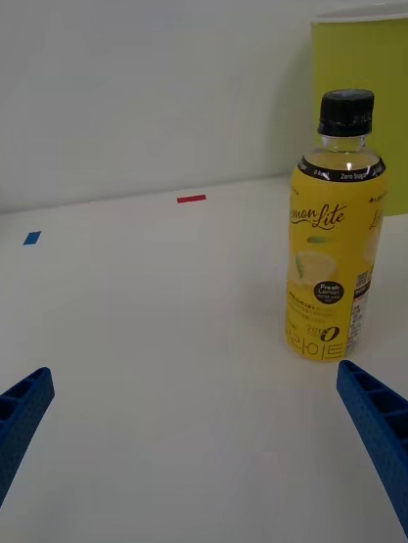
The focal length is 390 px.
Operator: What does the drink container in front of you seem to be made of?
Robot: Plastic
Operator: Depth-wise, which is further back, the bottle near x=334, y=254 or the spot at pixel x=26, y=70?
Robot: The spot at pixel x=26, y=70.
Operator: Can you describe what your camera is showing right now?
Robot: A yellow-labelled drink with a black cap stands on a white surface, with a yellow-green object behind it and my blue gripper fingers at the lower edges.
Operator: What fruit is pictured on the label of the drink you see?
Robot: A lemon
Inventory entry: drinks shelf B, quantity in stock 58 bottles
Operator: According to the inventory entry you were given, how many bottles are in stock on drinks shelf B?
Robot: 58 bottles
